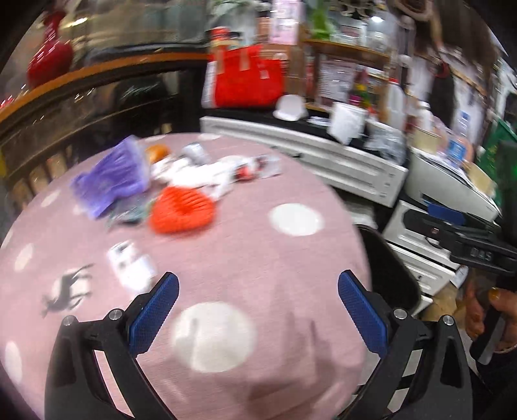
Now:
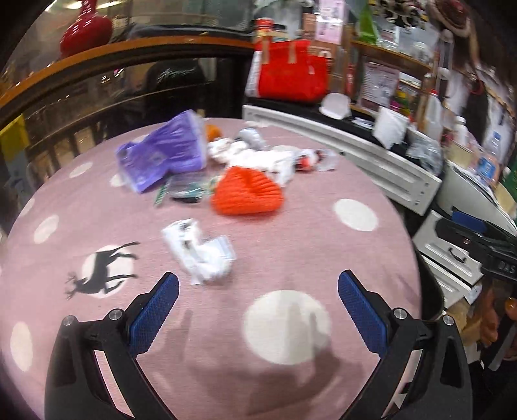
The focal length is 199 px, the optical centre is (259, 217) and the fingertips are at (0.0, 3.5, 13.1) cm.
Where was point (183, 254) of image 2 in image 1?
[119, 274]
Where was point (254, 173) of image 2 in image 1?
[184, 191]
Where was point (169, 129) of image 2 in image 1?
[112, 158]
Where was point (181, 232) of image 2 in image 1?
[118, 255]
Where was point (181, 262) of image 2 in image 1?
[119, 281]
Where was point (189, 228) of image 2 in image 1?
[125, 250]
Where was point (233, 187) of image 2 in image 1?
[163, 208]
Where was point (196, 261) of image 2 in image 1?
[128, 280]
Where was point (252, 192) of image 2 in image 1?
[180, 211]
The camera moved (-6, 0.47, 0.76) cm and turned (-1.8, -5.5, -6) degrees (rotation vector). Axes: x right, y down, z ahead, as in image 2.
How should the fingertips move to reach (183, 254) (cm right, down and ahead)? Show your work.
Match in image 1: (119, 274)
Lens distortion: too large to triangulate
Depth by eye ≈ 16.4 cm
Right of the camera ≈ -6.7 cm
Down from the camera ≈ 3.3 cm
Offset = (right, down, depth) − fingertips = (-6.7, 3.3, 16.4) − (0.0, 3.5, 13.1) = (-6.7, -0.2, 3.3) cm
If I closed now, would that point be between the fingertips? no
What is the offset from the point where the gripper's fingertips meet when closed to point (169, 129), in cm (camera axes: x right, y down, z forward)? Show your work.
Match in image 1: (112, 158)
Lens distortion: too large to triangulate
Depth by eye ≈ 23.9 cm
Right of the camera ≈ -12.6 cm
Down from the camera ≈ -12.3 cm
Offset = (right, down, depth) − fingertips = (-12.6, -12.3, 23.9) − (0.0, 3.5, 13.1) = (-12.6, -15.8, 10.8) cm
If I closed now, would that point be between the fingertips? no
